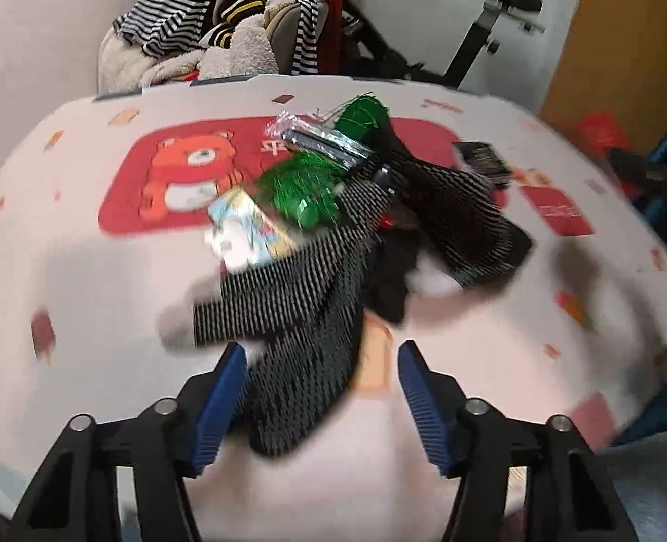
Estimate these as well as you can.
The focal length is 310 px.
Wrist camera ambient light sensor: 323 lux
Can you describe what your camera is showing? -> My two gripper fingers are over a white table printed with a cartoon bear, where dark patterned gloves lie in a pile with green stringy items and small packets.
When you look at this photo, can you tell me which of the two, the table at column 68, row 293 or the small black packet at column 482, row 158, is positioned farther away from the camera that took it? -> Between the table at column 68, row 293 and the small black packet at column 482, row 158, the greater distance from the camera belongs to the small black packet.
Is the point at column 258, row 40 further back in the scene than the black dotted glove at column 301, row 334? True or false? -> true
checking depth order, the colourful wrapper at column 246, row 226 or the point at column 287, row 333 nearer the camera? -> Looking at the colourful wrapper at column 246, row 226 and the point at column 287, row 333, what sits nearer the lens is the point at column 287, row 333.
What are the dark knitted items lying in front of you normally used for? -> Covering and warming hands
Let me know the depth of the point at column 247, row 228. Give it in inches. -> The point at column 247, row 228 is at a depth of 8.0 in.
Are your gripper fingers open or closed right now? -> Open
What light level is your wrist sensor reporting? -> 323 lux
